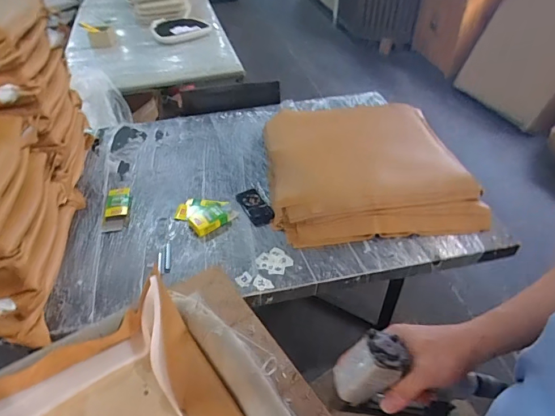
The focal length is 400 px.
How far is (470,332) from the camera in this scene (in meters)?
0.46

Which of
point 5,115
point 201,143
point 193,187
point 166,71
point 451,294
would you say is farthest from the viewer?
point 166,71

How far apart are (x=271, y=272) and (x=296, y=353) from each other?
70.2 cm

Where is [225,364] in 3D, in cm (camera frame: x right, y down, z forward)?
(-7.7, 23.1, 59.1)

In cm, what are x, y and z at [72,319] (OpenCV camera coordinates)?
(-54.9, 29.9, 105.1)

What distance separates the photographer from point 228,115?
1837 millimetres

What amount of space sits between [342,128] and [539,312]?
1.12 meters

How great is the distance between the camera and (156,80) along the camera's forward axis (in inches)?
104.25

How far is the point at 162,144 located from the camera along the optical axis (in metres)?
1.69

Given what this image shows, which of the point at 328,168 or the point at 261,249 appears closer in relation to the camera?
the point at 261,249

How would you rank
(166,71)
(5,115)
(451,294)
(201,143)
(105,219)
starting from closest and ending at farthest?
(5,115) < (105,219) < (201,143) < (451,294) < (166,71)

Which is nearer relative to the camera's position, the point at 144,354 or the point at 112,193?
the point at 144,354

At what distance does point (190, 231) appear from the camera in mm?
1290

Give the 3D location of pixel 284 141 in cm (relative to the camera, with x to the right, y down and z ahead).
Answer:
(2.2, -23.0, 140.2)

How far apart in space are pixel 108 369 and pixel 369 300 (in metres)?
1.43

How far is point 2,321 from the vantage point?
99.3 centimetres

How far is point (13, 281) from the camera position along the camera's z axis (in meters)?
0.91

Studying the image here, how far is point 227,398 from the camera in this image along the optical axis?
0.57m

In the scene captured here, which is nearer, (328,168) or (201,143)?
(328,168)

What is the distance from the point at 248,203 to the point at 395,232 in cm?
49.0

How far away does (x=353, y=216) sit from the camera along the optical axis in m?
1.26

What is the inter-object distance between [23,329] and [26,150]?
48.6 cm

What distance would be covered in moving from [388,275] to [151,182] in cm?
90.5
